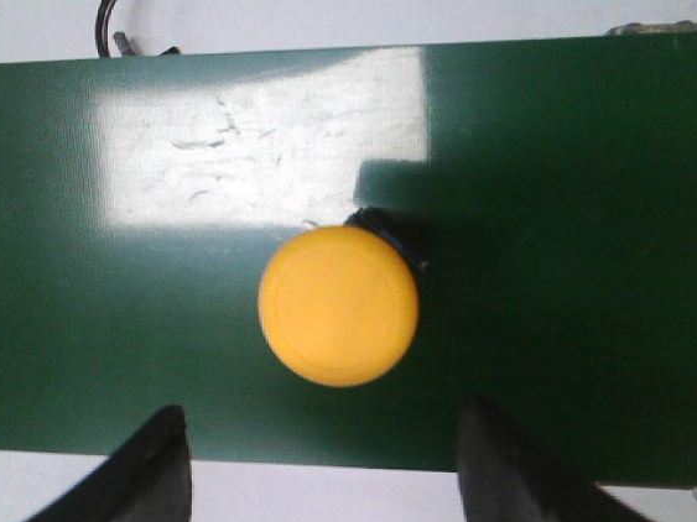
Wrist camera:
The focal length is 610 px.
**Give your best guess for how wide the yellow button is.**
About 3.8 cm

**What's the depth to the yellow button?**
About 14.0 cm

